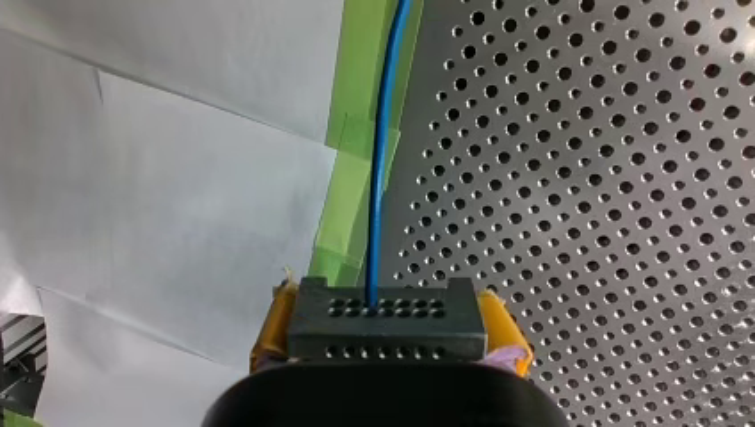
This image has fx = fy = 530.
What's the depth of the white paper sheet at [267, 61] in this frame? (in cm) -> roughly 37.1 centimetres
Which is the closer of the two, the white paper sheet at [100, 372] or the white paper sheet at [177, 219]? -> the white paper sheet at [177, 219]
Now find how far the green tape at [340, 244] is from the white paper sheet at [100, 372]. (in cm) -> roughly 32.8 centimetres
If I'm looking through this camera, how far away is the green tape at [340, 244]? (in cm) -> roughly 41.3 centimetres
